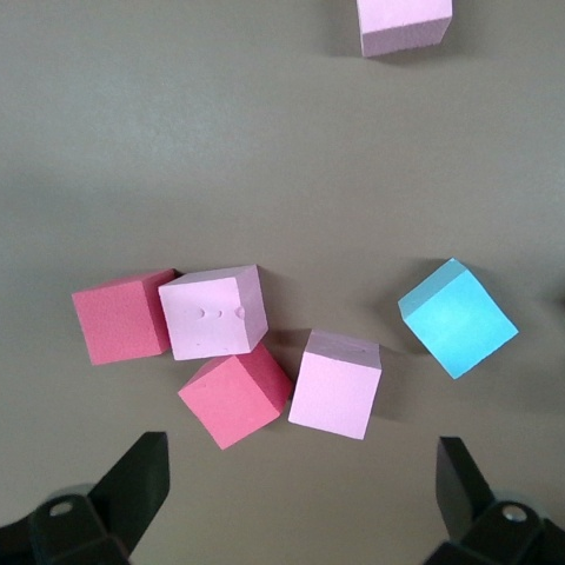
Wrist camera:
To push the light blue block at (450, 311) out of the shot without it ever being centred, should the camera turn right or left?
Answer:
left
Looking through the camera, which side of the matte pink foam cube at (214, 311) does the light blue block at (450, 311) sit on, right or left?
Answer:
right
